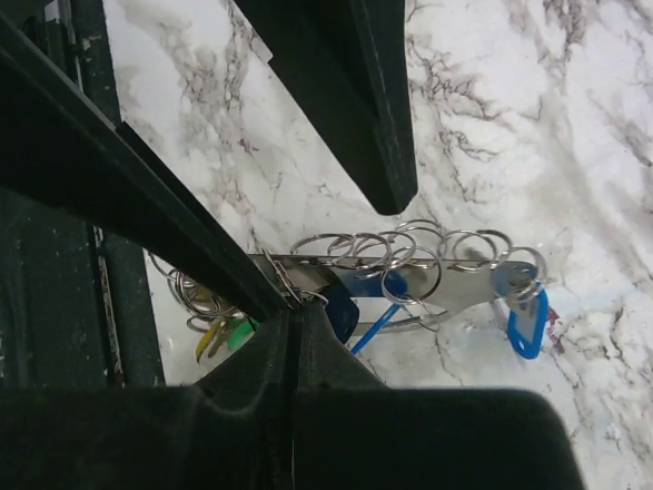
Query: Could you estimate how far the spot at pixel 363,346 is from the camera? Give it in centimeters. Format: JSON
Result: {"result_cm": 21.9}
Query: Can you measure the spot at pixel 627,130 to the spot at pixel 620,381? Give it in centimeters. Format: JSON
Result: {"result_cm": 14.5}
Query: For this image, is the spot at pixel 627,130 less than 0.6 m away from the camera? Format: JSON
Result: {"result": true}
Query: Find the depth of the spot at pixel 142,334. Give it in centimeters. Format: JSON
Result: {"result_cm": 24.4}
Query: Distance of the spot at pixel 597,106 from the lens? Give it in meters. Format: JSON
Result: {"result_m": 0.265}
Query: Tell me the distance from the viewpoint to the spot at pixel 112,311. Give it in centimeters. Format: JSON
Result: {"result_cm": 25.0}
